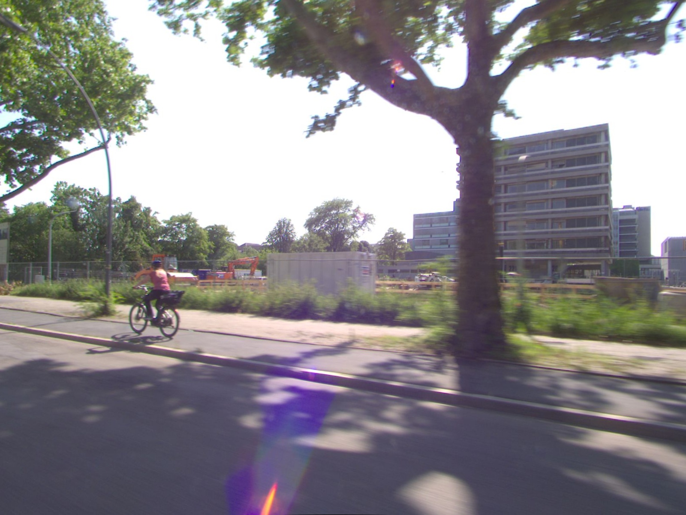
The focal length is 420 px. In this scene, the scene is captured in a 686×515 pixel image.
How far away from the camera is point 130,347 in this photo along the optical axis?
875 cm

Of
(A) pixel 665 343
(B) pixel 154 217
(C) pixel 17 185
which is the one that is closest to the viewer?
(A) pixel 665 343

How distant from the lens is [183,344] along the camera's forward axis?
8566mm

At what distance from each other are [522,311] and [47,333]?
1232cm

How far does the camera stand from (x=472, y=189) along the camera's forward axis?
8.01 m

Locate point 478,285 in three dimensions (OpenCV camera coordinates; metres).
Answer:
(2.48, 0.50, 7.77)

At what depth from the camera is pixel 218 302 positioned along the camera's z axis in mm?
15673

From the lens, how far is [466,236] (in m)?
7.98

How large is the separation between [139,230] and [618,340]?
56.0m

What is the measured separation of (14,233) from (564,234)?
83.7 metres

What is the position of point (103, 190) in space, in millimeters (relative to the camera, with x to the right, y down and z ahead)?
(-30762, -8240, 53574)

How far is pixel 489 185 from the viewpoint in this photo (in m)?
8.04

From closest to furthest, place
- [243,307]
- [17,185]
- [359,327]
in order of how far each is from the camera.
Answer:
[359,327] → [243,307] → [17,185]

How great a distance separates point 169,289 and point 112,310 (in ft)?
19.0

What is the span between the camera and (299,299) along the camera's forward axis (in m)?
13.9

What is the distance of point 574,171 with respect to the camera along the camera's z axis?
79396 millimetres

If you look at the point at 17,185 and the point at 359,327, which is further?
the point at 17,185

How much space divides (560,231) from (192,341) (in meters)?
83.8

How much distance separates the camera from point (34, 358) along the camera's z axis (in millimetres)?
7270

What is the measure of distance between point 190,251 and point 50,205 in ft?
59.7

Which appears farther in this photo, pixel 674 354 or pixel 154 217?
pixel 154 217

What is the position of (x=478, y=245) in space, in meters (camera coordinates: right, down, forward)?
(2.51, -0.22, 7.87)

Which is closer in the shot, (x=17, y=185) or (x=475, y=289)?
(x=475, y=289)
